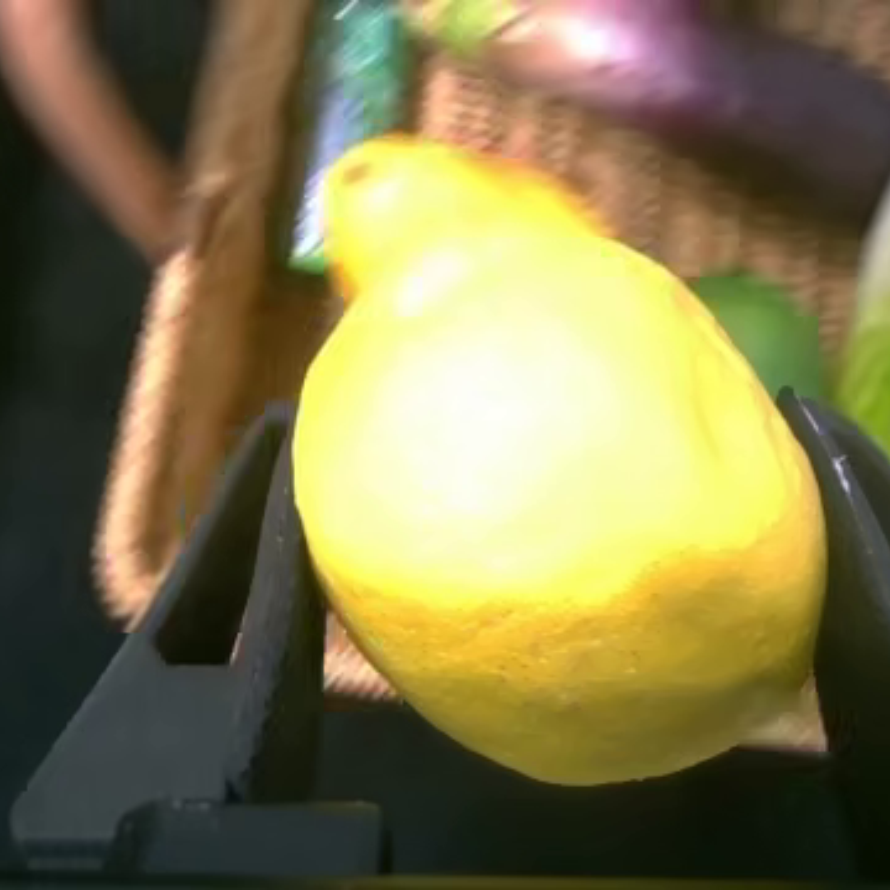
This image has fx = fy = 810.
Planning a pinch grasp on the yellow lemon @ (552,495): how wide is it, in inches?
2.6 inches

